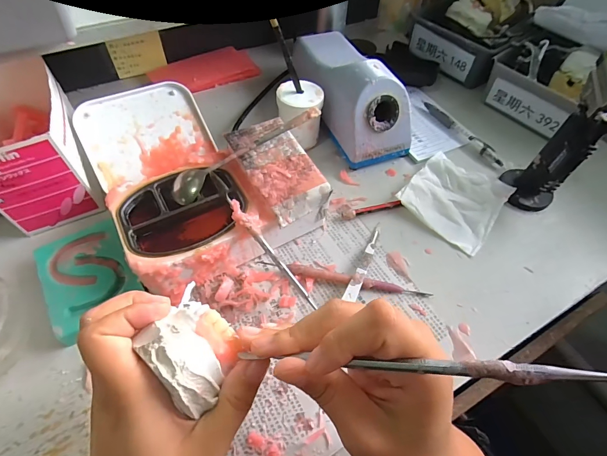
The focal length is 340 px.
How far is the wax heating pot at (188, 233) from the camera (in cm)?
33.3
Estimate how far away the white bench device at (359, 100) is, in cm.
44.6
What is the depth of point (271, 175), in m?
0.326
